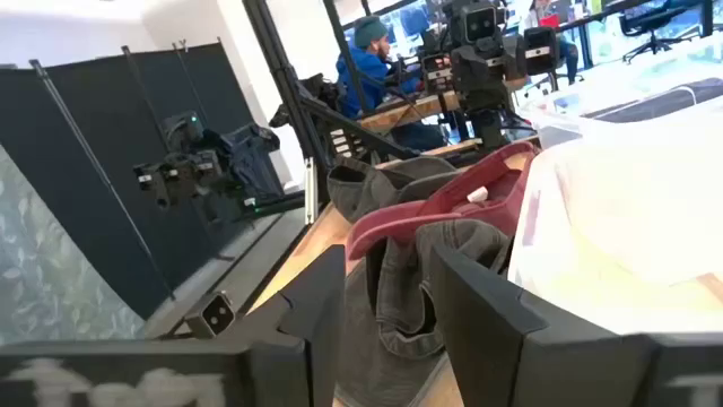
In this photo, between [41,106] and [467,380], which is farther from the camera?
[41,106]

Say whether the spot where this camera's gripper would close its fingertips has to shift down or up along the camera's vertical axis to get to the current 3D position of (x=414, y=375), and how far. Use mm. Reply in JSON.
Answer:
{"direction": "down", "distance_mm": 122}

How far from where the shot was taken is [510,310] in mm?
66

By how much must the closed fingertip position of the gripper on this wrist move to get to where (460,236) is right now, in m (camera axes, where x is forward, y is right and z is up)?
(0.241, 0.084, -0.013)

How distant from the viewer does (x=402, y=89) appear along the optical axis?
2.07 m

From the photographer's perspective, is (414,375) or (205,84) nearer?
(414,375)

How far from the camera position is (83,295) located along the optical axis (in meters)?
2.10

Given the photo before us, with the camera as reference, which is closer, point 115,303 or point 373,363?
point 373,363

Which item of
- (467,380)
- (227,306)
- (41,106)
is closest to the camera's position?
(467,380)

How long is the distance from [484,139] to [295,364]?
0.72m

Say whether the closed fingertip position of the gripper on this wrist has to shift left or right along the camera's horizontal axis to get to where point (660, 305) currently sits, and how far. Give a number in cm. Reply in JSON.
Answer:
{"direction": "right", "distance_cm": 22.2}

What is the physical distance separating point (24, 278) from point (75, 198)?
2.037ft

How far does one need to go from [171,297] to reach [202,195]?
2326 millimetres

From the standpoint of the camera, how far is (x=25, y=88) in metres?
2.21

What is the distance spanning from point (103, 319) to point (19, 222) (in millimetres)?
707

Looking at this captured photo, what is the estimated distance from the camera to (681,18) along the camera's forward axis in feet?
11.65

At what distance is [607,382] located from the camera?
0.04m

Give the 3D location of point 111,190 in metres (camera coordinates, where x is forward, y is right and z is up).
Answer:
(2.505, -1.723, 0.094)

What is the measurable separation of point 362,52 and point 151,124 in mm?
1853

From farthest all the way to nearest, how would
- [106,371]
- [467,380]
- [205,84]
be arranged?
1. [205,84]
2. [467,380]
3. [106,371]

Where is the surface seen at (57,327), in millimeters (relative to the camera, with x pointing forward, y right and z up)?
(1942, -1630, -660)

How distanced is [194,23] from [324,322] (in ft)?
13.49

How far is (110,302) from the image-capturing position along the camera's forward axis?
2.24 meters

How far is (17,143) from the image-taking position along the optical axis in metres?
2.10

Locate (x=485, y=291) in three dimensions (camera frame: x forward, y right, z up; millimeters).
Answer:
(74, 25, -18)

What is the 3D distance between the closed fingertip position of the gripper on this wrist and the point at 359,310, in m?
0.28

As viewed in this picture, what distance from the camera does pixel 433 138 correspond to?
1967 mm
